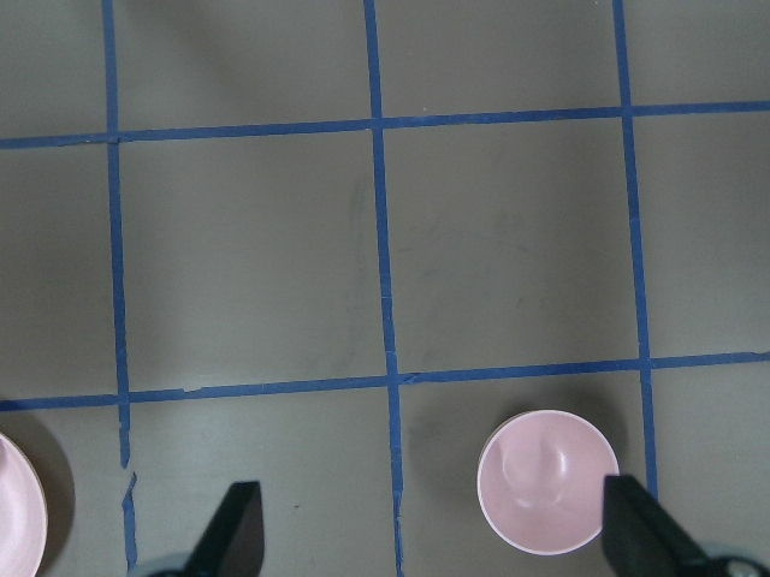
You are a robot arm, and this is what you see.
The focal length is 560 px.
side shift to align with the wide pink plate at column 546, row 462 ... right 130 millimeters
remaining fingertip advance to the wide pink plate at column 546, row 462 ... 336 millimeters
